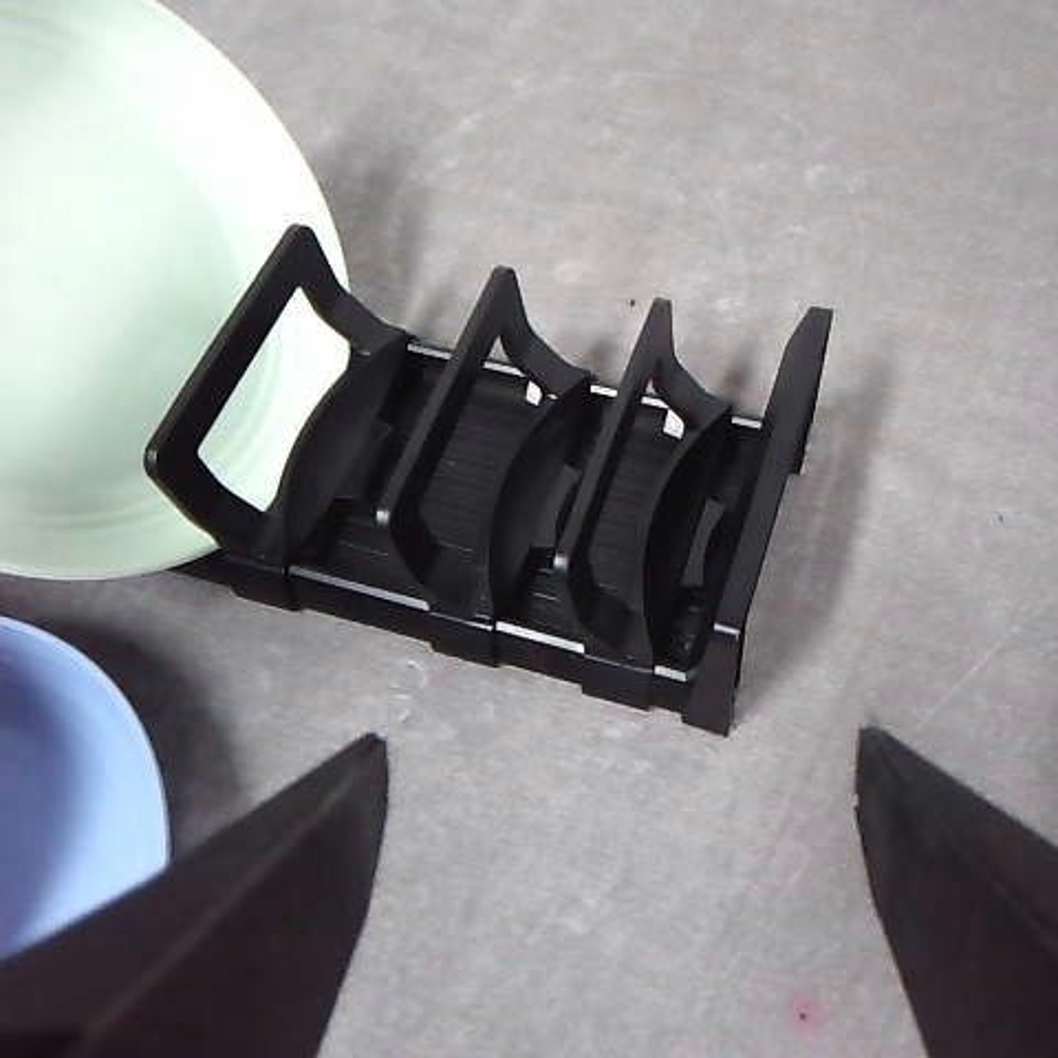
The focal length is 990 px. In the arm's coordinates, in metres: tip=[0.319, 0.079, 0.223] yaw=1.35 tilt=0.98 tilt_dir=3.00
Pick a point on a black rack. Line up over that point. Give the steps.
Black rack: at (536, 519)
Going straight down, the gripper lands at: (691, 1022)
Error right in the picture ≈ -0.049 m
Error up in the picture ≈ 0.158 m
Picture right, in the arm's axes = (cos(yaw), sin(yaw)) = (cos(1.35), sin(1.35)) = (0.219, 0.976)
Picture up, in the arm's axes = (-sin(yaw), cos(yaw)) = (-0.976, 0.219)
Move = error right × picture right + error up × picture up = -0.049 × (0.219, 0.976) + 0.158 × (-0.976, 0.219) = (-0.165, -0.013) m
Target = tip + move = (0.319, 0.079) + (-0.165, -0.013) = (0.154, 0.066) m
Distance to move = √((-0.165)² + (-0.013)²) = 0.166 m
Lined up before moving (within 0.02 m)? 0.166 ≥ 0.02, so no
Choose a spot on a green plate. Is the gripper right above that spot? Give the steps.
Green plate: at (49, 289)
Going straight down, the gripper lands at: (691, 1022)
Error right in the picture ≈ -0.202 m
Error up in the picture ≈ 0.208 m
Picture right, in the arm's axes = (cos(yaw), sin(yaw)) = (cos(1.35), sin(1.35)) = (0.219, 0.976)
Picture up, in the arm's axes = (-sin(yaw), cos(yaw)) = (-0.976, 0.219)
Move = error right × picture right + error up × picture up = -0.202 × (0.219, 0.976) + 0.208 × (-0.976, 0.219) = (-0.247, -0.152) m
Target = tip + move = (0.319, 0.079) + (-0.247, -0.152) = (0.072, -0.073) m
Distance to move = √((-0.247)² + (-0.152)²) = 0.290 m
Lined up (within 0.02 m)? 0.290 ≥ 0.02, so no
